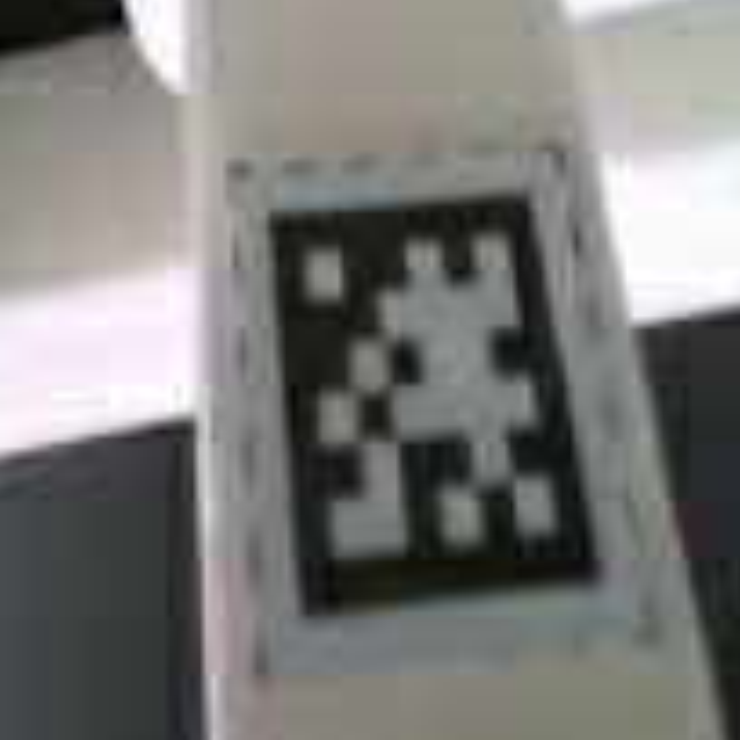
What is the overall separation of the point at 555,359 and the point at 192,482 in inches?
6.46

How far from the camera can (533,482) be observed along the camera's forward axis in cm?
7.7

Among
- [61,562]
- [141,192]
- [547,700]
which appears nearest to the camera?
[547,700]

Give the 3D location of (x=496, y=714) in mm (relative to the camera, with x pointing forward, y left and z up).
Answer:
(70, -8, -12)

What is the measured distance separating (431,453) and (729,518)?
0.618 feet

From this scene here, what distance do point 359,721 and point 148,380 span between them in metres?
0.108

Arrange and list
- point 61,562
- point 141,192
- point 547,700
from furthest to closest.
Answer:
point 61,562 → point 141,192 → point 547,700

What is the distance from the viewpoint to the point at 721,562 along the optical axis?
0.258 metres

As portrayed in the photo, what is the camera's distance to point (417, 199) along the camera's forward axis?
0.086m

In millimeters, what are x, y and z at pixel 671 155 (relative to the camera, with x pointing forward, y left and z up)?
(158, -40, 16)

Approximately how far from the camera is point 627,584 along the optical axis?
0.074m

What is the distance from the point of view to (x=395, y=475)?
7.6cm

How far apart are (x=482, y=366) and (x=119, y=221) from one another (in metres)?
0.096

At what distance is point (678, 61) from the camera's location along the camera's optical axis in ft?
0.526

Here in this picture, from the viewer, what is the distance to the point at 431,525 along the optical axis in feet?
0.245

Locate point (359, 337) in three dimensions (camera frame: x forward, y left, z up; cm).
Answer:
(8.0, 0.1, 0.1)

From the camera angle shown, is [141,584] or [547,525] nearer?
[547,525]

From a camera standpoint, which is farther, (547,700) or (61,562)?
(61,562)

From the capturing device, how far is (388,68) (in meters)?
0.091

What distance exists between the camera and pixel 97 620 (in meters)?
0.258

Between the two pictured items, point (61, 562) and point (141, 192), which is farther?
point (61, 562)

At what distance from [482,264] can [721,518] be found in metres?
0.180

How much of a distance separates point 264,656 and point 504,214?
2.8cm
